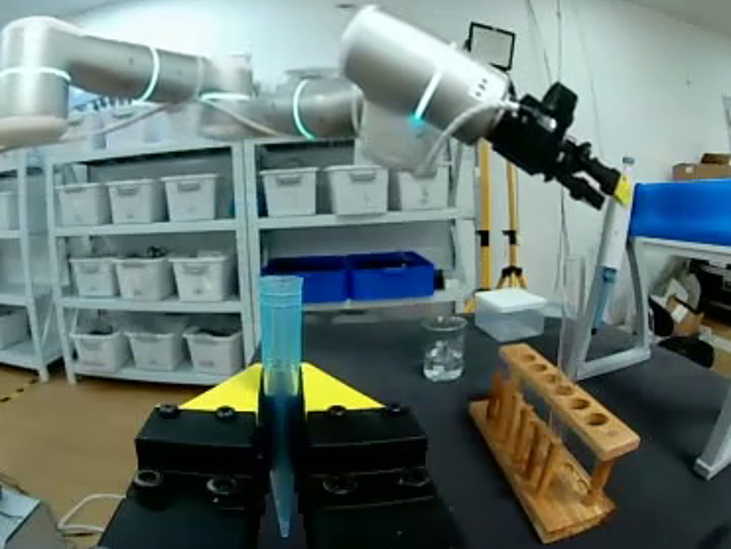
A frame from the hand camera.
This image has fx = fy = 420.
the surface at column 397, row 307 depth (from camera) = 2.47 metres
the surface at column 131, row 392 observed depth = 2.03 metres
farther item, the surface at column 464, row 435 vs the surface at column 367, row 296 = The surface at column 367, row 296
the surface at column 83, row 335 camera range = 1.95 metres
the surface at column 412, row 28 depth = 0.41 metres
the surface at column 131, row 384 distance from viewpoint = 2.14 metres
